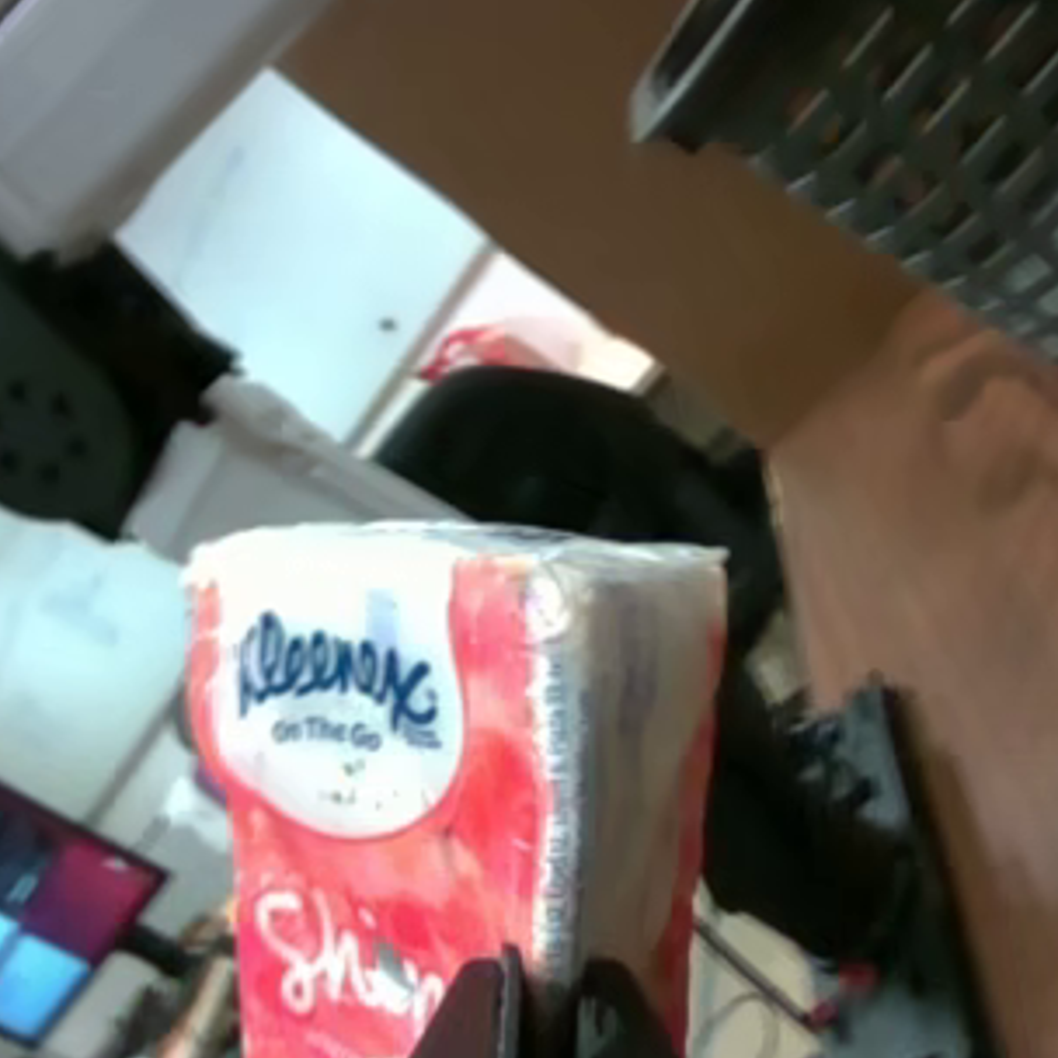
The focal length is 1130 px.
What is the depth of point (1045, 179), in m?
0.494
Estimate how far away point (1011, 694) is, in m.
0.521
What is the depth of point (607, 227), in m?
0.896
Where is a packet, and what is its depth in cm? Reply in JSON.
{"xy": [457, 673], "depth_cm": 9.7}
